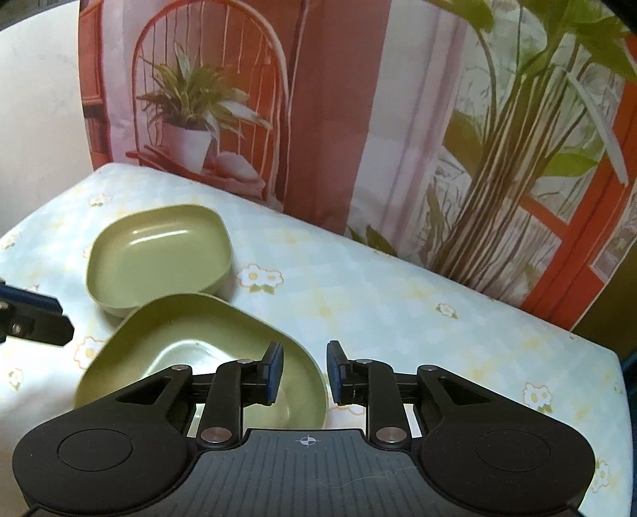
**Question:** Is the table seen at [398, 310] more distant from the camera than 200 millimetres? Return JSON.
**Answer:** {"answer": true}

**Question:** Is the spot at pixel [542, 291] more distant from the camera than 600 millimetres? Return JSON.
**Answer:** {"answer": false}

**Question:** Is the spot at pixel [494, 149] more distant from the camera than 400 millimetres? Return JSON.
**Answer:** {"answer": false}

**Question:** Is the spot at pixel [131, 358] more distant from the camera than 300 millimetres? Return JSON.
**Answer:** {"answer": false}

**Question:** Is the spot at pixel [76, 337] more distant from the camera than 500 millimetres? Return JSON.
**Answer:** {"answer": false}

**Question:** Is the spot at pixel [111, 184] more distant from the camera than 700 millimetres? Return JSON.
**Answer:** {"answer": false}

